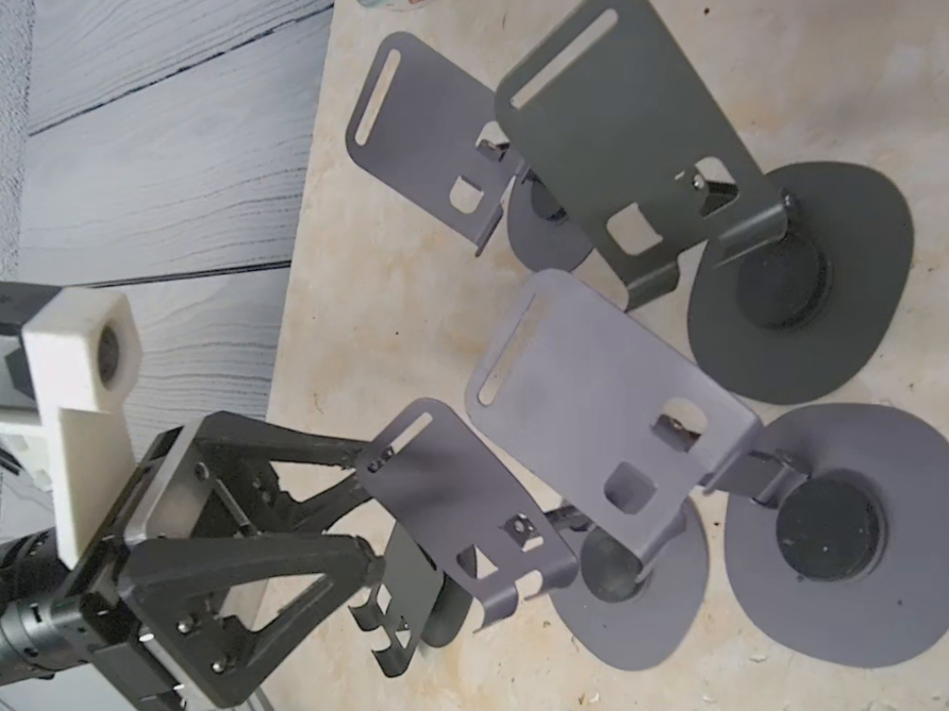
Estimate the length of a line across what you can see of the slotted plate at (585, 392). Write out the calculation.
Actual span: about 5.5 cm
Edges: (544, 480), (658, 338)
Apparent span = sqrt((658 - 544)^2 + (480 - 338)^2) = 182 px
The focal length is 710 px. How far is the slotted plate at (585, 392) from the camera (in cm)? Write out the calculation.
Distance from the camera = focal length * actual span / apparent span = 710 * 5.5 / 182 = 21.5 cm
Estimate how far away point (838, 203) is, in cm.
25.2
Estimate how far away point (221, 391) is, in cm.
74.6
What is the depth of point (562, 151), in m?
0.226
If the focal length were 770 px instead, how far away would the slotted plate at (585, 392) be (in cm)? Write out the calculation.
Distance from the camera = focal length * actual span / apparent span = 770 * 5.5 / 182 = 23.3 cm
